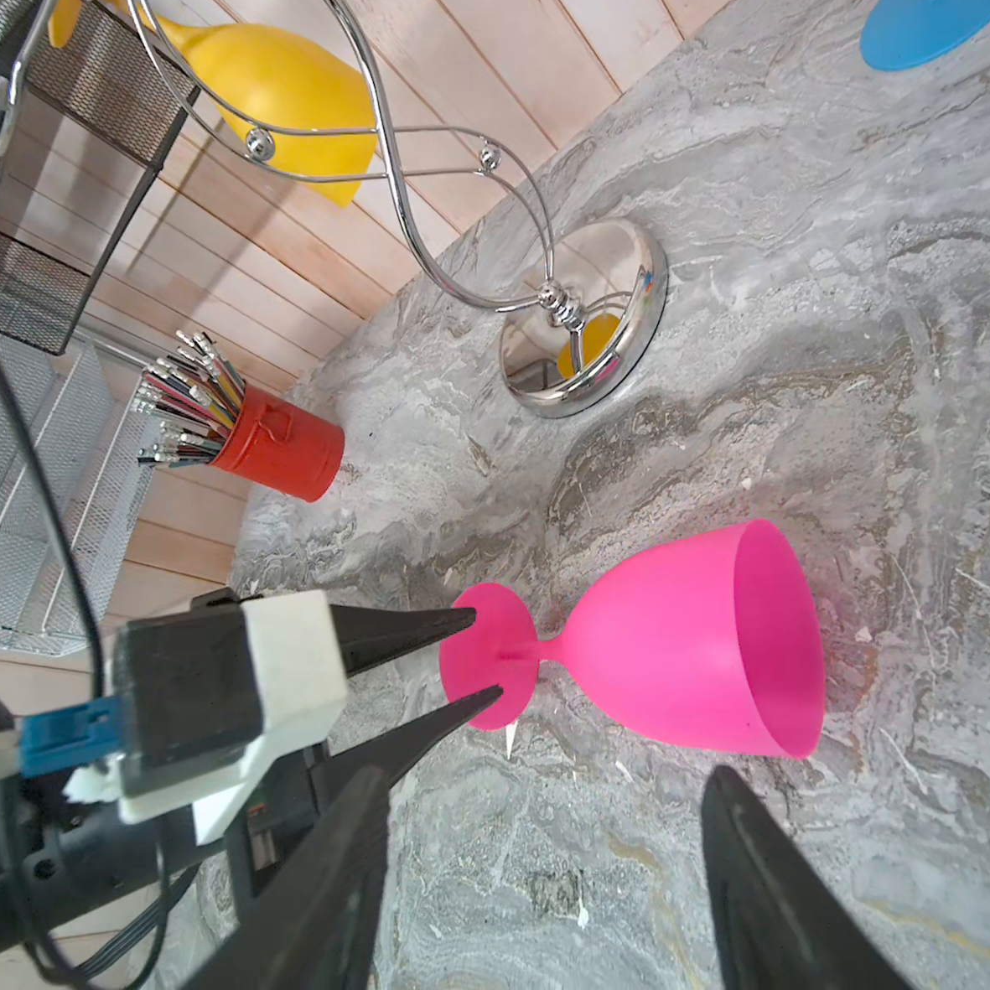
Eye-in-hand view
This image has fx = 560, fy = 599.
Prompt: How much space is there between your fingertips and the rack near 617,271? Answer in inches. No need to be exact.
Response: 14

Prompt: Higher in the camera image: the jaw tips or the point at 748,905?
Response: the jaw tips

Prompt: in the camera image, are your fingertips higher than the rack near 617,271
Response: no

